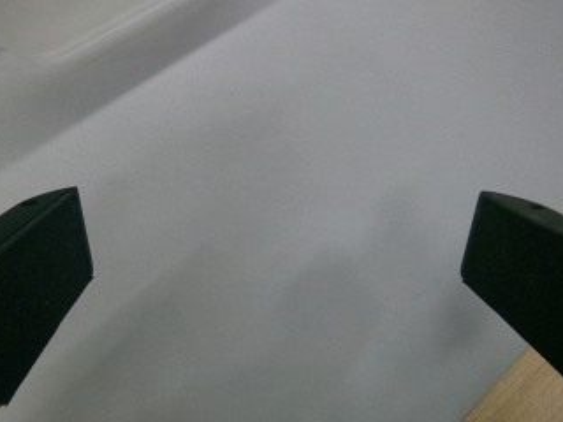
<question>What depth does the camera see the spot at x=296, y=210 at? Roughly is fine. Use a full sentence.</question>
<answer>The distance between the camera and the spot at x=296, y=210 comes out to 13 cm.</answer>
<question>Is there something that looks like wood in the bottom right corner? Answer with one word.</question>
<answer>Yes</answer>
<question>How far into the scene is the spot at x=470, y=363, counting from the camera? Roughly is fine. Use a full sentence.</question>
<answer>Looking through the camera, the spot at x=470, y=363 is about 12 cm away.</answer>
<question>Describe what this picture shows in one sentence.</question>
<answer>Two dark gripper fingers frame a mostly empty, smooth whitish-grey surface with soft shadows, and a bit of light wood shows in a bottom corner.</answer>
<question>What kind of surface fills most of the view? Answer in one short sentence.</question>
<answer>It is a plain, smooth, whitish-grey surface.</answer>
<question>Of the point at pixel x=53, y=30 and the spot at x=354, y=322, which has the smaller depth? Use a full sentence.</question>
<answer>For the point at pixel x=53, y=30 versus the spot at x=354, y=322, closer to the camera is the spot at x=354, y=322.</answer>
